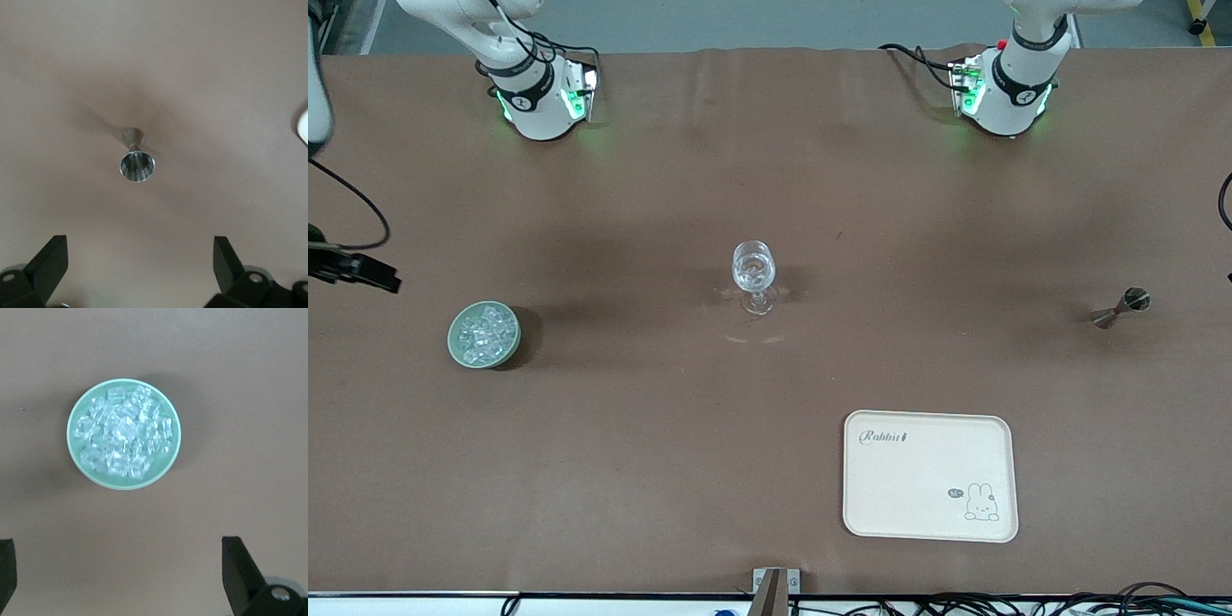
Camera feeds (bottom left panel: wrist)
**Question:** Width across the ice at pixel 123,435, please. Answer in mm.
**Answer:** ~119 mm

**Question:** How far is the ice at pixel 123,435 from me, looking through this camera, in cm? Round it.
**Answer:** ~43 cm

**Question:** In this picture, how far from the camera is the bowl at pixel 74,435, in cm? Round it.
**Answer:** ~42 cm

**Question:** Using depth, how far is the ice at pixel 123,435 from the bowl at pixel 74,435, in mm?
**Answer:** ~59 mm

